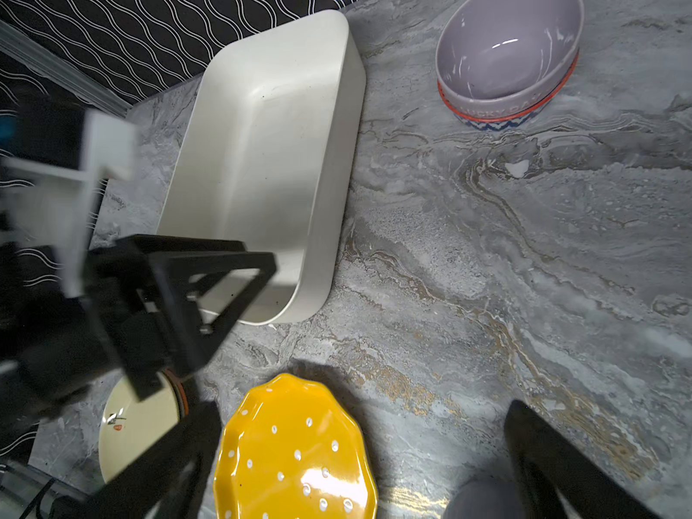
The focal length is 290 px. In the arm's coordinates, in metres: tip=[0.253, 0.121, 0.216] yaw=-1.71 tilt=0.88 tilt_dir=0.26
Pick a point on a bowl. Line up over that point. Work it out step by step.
Bowl: at (507, 47)
Spot straight below the gripper: (451, 375)
Error right in the image ≈ 0.092 m
Error up in the image ≈ 0.290 m
Image right, in the arm's axes = (cos(yaw), sin(yaw)) = (cos(-1.71), sin(-1.71)) = (-0.139, -0.990)
Image up, in the arm's axes = (-sin(yaw), cos(yaw)) = (0.990, -0.139)
Move = error right × image right + error up × image up = 0.092 × (-0.139, -0.990) + 0.290 × (0.990, -0.139) = (0.274, -0.131) m
Goal = tip + move = (0.253, 0.121) + (0.274, -0.131) = (0.527, -0.010) m
Distance to move = √(0.274² + (-0.131)²) = 0.304 m
Lined up already (within 0.02 m)? 0.304 ≥ 0.02, so no
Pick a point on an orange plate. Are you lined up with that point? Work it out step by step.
Orange plate: at (291, 471)
Spot straight below the gripper: (451, 375)
Error right in the image ≈ -0.172 m
Error up in the image ≈ -0.091 m
Image right, in the arm's axes = (cos(yaw), sin(yaw)) = (cos(-1.71), sin(-1.71)) = (-0.139, -0.990)
Image up, in the arm's axes = (-sin(yaw), cos(yaw)) = (0.990, -0.139)
Move = error right × image right + error up × image up = -0.172 × (-0.139, -0.990) + (-0.091) × (0.990, -0.139) = (-0.066, 0.183) m
Goal = tip + move = (0.253, 0.121) + (-0.066, 0.183) = (0.187, 0.304) m
Distance to move = √((-0.066)² + 0.183²) = 0.195 m
Lined up (within 0.02 m)? 0.195 ≥ 0.02, so no
